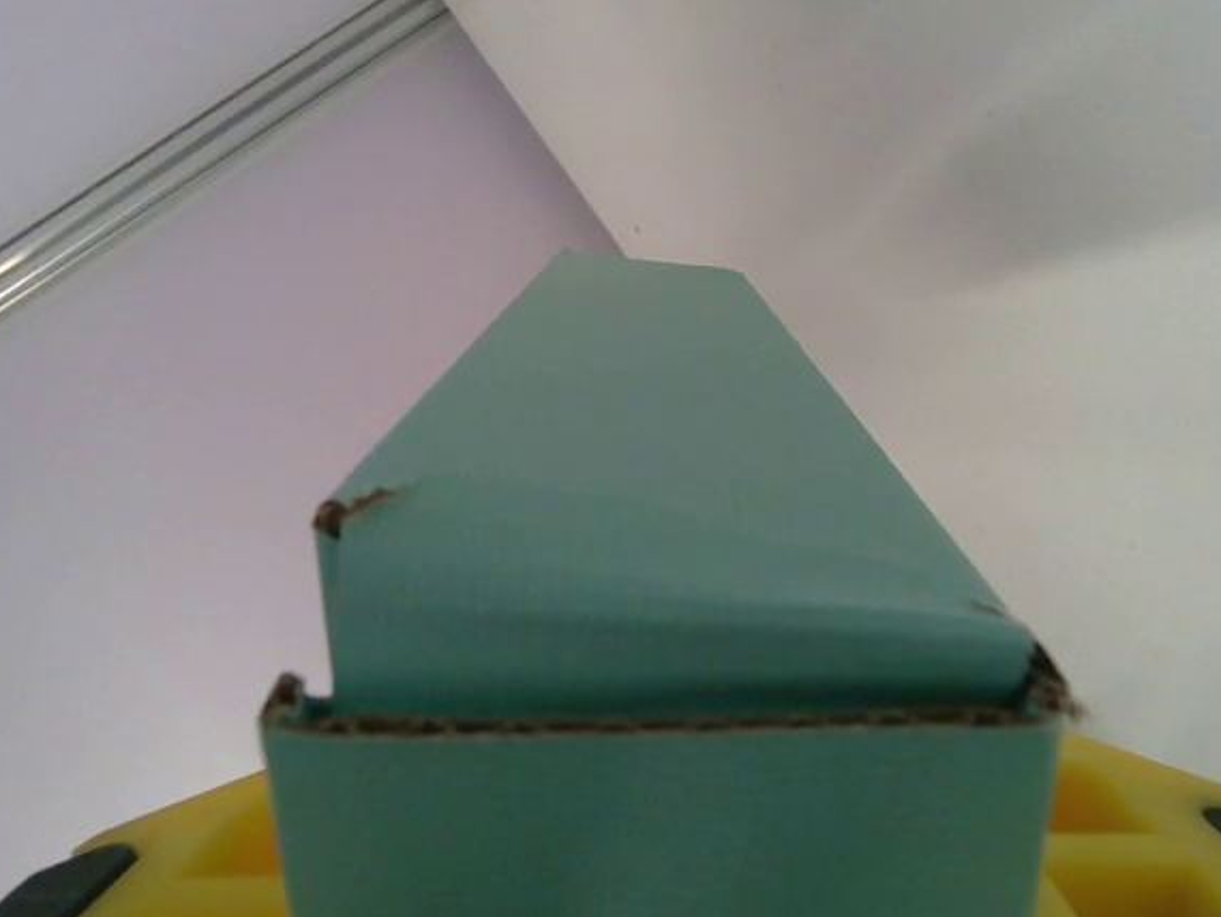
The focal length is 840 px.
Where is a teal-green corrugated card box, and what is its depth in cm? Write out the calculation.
Location: (673, 665)
Edge pixels: (324, 588), (988, 588)
Span in the image = 988 - 324 = 664 px
Real span ≈ 4.1 cm
Depth = focal length * real span / span in the image = 840 * 4.1 / 664 = 5.2 cm
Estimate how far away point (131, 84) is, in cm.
55.2
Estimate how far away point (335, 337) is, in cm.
68.1
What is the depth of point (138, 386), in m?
0.655
